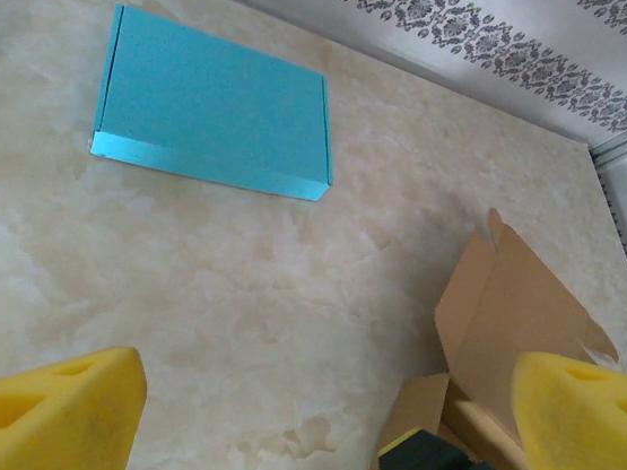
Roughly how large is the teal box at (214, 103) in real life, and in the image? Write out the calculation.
Actual size ≈ 19.8 cm
Endpoints: (101, 79), (328, 128)
Size in the image = √((328 − 101)² + (128 − 79)²) = 232 px
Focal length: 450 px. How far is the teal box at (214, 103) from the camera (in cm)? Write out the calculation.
Depth = focal length × actual size ÷ size in the image = 450 × 19.8 ÷ 232 = 38.4 cm
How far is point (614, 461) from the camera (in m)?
0.063
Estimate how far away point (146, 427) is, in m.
0.283
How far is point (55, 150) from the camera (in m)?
0.322
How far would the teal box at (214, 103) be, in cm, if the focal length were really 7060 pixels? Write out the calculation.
Depth = focal length × actual size ÷ size in the image = 7060 × 19.8 ÷ 232 = 602.5 cm
